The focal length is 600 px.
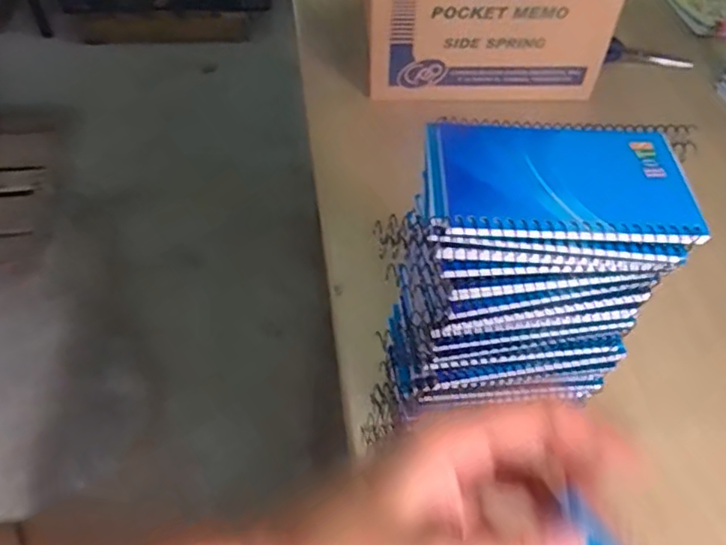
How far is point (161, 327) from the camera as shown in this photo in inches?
69.70

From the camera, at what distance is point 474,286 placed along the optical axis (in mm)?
336

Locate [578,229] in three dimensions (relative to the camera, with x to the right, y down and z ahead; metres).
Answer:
(0.110, -0.022, 0.304)

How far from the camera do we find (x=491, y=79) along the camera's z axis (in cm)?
83.5

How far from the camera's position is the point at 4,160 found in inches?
85.17

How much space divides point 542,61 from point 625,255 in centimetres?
58.6

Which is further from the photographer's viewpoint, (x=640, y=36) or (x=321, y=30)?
(x=321, y=30)

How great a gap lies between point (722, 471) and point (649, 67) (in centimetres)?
64.0

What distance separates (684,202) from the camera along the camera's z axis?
31.7cm

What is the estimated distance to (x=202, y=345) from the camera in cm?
176.5

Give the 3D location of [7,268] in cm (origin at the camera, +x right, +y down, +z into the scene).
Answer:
(-111.4, -1.2, 190.9)

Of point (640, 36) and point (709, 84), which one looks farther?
point (640, 36)

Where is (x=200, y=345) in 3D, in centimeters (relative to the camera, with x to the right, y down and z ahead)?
(-47.4, 21.4, 177.0)

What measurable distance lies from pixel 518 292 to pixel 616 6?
1.968ft

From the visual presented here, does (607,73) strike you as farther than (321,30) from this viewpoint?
No

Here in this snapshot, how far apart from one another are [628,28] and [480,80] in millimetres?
362

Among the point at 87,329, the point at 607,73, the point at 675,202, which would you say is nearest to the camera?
the point at 675,202

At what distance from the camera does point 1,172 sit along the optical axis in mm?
2113

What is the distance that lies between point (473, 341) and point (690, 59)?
32.74 inches

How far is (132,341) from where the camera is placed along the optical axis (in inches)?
69.10

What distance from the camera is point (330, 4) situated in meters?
1.140

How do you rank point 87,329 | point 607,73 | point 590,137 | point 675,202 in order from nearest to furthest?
point 675,202 < point 590,137 < point 607,73 < point 87,329

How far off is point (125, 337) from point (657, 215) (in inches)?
66.43
